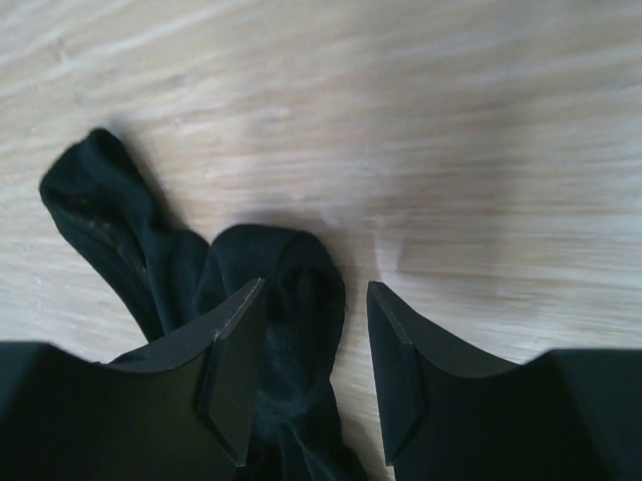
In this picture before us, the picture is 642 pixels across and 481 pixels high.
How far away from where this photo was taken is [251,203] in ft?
0.60

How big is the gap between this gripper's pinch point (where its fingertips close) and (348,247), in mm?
26

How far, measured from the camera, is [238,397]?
0.10m

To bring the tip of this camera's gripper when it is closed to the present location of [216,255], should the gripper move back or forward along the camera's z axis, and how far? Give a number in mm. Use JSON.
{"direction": "forward", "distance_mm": 35}

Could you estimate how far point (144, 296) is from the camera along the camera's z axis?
0.758ft

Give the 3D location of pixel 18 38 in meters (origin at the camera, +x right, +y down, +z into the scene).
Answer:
(-0.179, -0.119, 0.230)

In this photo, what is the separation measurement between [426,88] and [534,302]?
8.2 centimetres

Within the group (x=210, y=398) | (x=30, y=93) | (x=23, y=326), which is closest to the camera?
(x=210, y=398)

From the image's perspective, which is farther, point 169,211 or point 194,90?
point 169,211

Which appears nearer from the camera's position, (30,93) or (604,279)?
(604,279)

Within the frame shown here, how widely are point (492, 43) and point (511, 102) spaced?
1.8 centimetres

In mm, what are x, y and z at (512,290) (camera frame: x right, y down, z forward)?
(67, 18, 138)

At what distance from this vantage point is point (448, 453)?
0.06 meters

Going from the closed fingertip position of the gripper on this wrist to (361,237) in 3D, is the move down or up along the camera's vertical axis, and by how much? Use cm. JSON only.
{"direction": "up", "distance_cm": 1.9}

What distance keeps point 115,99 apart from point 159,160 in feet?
0.13

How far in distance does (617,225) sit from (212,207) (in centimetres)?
16.6

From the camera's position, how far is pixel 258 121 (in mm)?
166

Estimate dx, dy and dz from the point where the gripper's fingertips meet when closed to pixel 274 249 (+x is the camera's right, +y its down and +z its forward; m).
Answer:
(-0.017, -0.014, 0.017)

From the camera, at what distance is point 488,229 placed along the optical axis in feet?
0.44

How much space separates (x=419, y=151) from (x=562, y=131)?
43 mm

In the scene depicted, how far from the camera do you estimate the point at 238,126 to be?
172mm

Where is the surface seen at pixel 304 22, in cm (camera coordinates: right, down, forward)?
(-0.7, -7.8, 14.1)

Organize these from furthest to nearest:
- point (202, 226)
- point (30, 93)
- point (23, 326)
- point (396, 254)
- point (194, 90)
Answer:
point (23, 326) > point (30, 93) > point (202, 226) > point (194, 90) > point (396, 254)

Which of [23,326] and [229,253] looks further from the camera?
[23,326]

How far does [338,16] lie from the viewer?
0.13 metres

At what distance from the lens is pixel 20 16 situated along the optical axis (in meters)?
0.22
